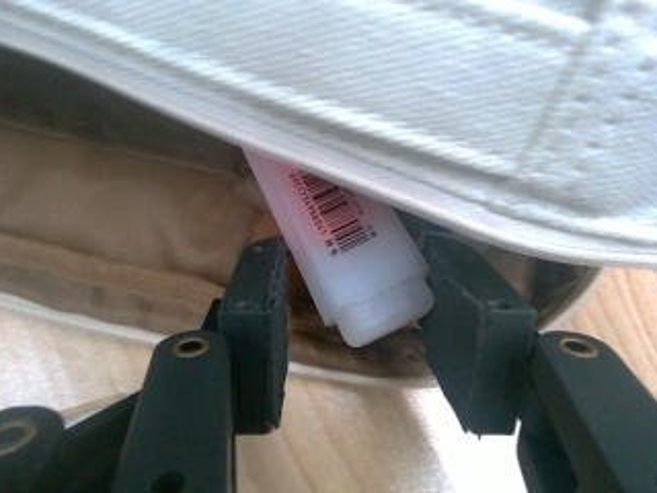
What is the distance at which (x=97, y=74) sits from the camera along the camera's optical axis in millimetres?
71

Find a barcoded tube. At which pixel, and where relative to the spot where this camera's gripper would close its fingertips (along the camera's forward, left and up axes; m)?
[343,247], offset (-0.023, 0.002, 0.006)

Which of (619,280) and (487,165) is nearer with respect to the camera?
(487,165)

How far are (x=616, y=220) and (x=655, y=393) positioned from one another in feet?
0.279

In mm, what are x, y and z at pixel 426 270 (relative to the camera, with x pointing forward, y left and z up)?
(90, -20, -5)

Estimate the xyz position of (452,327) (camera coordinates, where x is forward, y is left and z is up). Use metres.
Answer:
(0.082, -0.022, -0.015)

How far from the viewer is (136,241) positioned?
0.121 m

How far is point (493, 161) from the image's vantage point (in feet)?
0.211

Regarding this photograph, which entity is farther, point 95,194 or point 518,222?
point 95,194

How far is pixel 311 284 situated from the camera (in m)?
0.091

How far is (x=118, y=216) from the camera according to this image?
0.124 meters

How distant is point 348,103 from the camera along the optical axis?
63mm

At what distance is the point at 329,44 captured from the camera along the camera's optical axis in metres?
0.060

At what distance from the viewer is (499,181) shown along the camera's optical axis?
0.216ft

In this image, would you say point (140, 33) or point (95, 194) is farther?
point (95, 194)

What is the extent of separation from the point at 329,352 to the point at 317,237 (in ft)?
0.142

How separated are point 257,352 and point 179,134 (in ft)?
0.271

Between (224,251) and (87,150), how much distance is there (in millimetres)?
53
